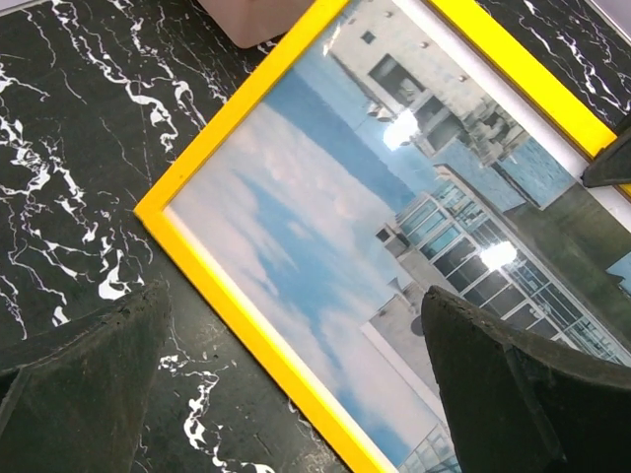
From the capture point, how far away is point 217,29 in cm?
52.9

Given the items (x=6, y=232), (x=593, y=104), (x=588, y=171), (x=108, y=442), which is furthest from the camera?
(x=593, y=104)

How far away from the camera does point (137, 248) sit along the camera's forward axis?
415mm

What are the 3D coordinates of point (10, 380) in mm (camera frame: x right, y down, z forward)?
(-50, 24, 67)

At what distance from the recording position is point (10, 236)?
391 mm

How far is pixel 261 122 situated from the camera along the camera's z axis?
1.255 ft

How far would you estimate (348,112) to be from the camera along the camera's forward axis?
361 millimetres

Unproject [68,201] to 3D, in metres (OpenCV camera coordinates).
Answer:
(-0.247, -0.035, 0.415)

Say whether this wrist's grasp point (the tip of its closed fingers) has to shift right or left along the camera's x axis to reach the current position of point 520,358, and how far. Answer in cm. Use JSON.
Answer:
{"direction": "right", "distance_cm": 4.8}

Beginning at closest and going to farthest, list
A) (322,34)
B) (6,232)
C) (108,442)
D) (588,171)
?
(108,442)
(588,171)
(322,34)
(6,232)

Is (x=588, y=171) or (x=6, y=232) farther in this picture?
(x=6, y=232)

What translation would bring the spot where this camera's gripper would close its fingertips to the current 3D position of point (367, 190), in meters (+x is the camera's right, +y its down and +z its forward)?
(0.051, -0.058, 0.215)

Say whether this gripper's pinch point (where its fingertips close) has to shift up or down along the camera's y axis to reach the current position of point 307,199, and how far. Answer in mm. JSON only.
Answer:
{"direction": "up", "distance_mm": 52}

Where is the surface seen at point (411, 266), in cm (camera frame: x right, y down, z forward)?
(8.0, 2.5, 36.1)

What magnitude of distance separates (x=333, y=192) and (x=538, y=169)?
6.36 inches

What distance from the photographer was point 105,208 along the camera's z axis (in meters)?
0.421

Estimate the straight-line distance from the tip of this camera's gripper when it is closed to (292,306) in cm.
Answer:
24.7

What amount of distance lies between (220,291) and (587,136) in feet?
1.075

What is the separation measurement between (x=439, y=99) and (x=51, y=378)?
33.3cm

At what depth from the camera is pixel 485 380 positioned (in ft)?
0.328

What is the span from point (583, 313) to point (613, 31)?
61.7 centimetres

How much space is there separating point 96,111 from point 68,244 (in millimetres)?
153

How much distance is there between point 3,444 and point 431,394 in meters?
0.349

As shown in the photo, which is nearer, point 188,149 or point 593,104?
point 188,149

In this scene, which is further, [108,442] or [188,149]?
[188,149]

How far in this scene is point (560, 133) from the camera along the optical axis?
32.7 cm

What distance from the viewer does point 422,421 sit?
369 millimetres
